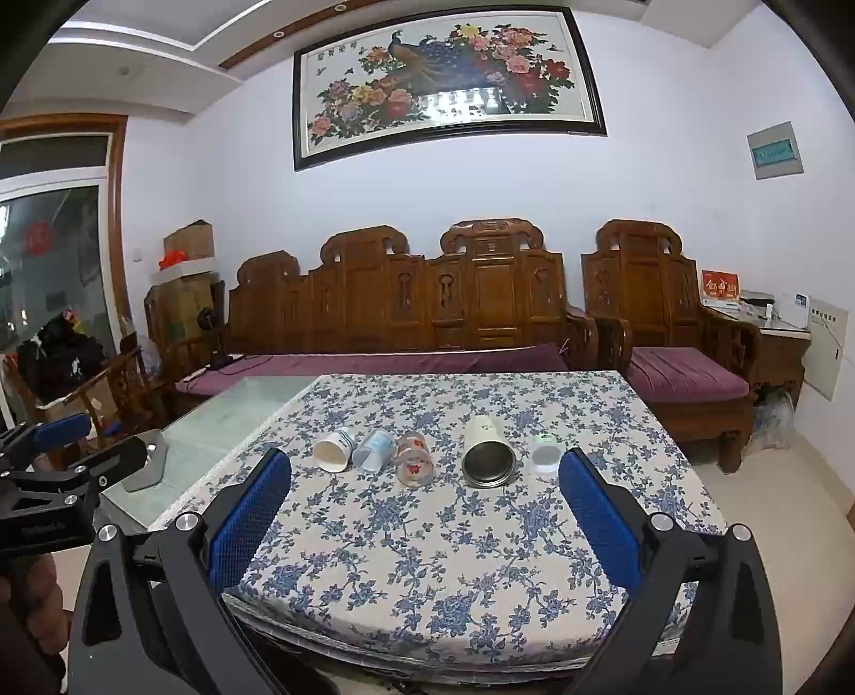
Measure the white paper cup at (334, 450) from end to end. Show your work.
Physical size ≈ 7.0 cm
Edges: (325, 436), (346, 467)
Apparent size = sqrt((346 - 325)^2 + (467 - 436)^2) = 37 px
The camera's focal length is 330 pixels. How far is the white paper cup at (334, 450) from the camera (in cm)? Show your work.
Distance = focal length * physical size / apparent size = 330 * 7.0 / 37 = 62.4 cm
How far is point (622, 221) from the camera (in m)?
1.362
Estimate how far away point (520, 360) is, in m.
1.394
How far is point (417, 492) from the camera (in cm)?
52.8
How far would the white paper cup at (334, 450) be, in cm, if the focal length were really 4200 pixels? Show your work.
Distance = focal length * physical size / apparent size = 4200 * 7.0 / 37 = 794.6 cm
